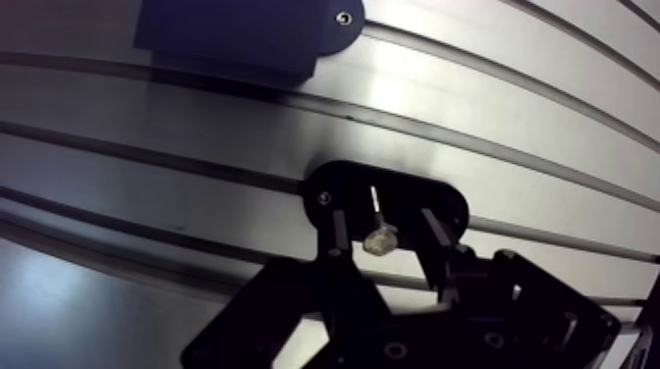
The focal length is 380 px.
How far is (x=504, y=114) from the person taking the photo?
21.5 cm

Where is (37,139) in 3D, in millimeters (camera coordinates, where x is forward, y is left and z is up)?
(207, 192, 34)

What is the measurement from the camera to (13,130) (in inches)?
8.06

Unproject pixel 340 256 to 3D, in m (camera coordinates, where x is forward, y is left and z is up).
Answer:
(0.134, -0.009, -0.024)

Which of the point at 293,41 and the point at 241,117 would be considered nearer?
the point at 293,41

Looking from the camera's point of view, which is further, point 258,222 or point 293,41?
point 258,222

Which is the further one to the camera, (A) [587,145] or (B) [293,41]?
(A) [587,145]

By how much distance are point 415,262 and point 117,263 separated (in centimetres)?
20.1

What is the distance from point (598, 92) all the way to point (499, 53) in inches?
3.68

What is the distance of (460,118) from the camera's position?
215mm

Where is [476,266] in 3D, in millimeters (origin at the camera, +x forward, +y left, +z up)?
(123, -57, -28)

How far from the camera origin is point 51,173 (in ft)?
0.696

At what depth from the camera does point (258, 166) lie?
0.716ft

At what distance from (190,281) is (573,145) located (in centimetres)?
28.2

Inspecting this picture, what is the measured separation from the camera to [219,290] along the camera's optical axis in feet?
0.771

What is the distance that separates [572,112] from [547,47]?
0.049 meters

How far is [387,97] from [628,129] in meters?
0.213

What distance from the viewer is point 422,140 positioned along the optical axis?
0.716 feet

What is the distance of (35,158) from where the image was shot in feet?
0.685

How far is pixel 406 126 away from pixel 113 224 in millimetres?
200

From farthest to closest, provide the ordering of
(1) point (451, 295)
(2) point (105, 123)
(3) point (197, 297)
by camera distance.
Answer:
(3) point (197, 297) > (2) point (105, 123) > (1) point (451, 295)

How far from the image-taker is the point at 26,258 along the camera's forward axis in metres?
0.214

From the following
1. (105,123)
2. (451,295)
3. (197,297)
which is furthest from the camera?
(197,297)
